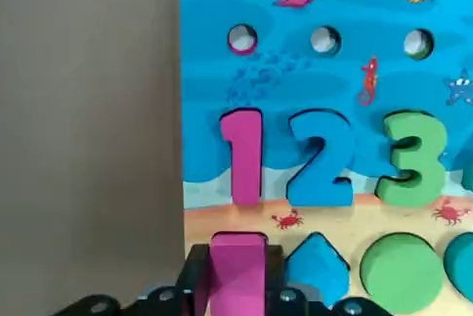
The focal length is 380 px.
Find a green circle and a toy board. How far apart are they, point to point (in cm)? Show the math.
Green circle: pixel (401, 271), depth ≈ 15.8 cm
Toy board: pixel (375, 53), depth ≈ 14.7 cm
Gap across the image ≈ 9.0 cm
Depth gap = 15.8 - 14.7 = 1.1 cm
Distance = √(gap across the image² + depth gap²) = √(9.0² + 1.1²) = 9.1 cm
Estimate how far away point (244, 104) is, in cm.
15.0
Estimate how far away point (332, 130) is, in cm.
14.9
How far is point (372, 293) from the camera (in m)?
0.160
